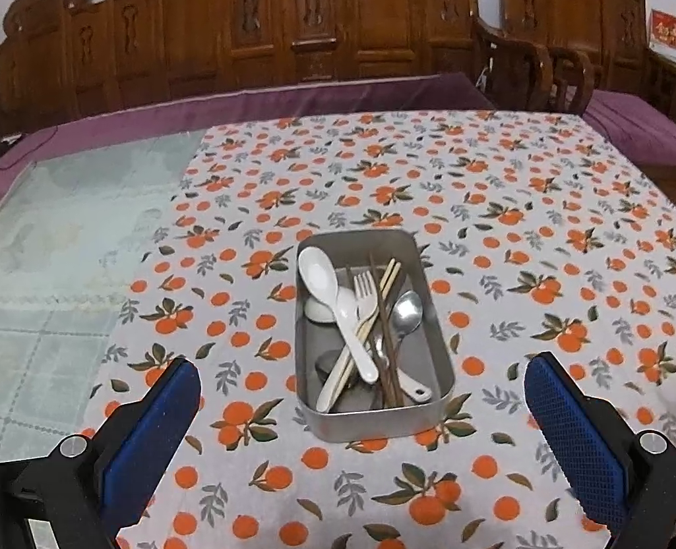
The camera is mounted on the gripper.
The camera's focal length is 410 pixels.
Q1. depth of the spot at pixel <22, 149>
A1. Approx. 119.0 cm.

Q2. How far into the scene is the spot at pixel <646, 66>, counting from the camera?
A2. Approx. 116.1 cm.

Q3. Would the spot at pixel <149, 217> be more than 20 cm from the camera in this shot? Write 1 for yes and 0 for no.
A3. 1

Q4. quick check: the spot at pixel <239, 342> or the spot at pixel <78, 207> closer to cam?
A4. The spot at pixel <239, 342>.

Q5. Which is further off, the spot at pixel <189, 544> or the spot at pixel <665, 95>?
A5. The spot at pixel <665, 95>.

